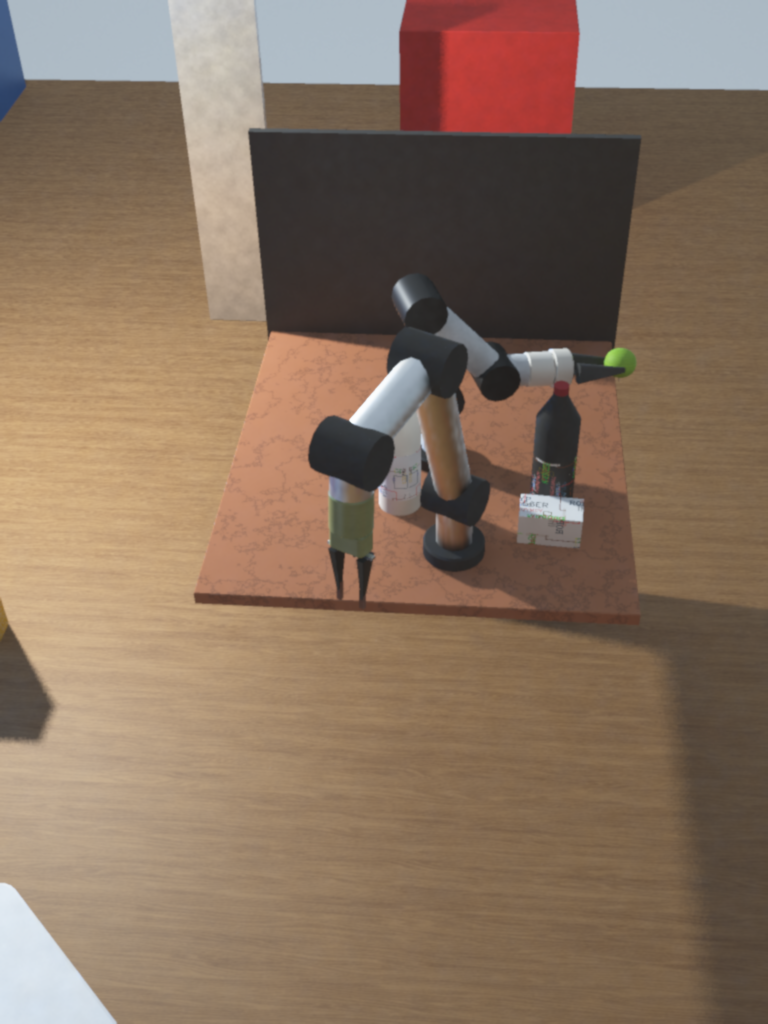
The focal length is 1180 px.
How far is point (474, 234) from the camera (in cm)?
277.7
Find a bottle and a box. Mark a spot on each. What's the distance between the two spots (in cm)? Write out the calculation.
Bottle: at (556, 445), depth ≈ 229.3 cm
Box: at (550, 521), depth ≈ 232.7 cm
Difference across the image ≈ 14.8 cm
Depth difference = 232.7 − 229.3 = 3.4 cm
Total distance = √(difference across the image² + depth difference²) = √(14.8² + 3.4²) = 15.2 cm
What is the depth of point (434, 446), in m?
2.088
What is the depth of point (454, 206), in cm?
273.5
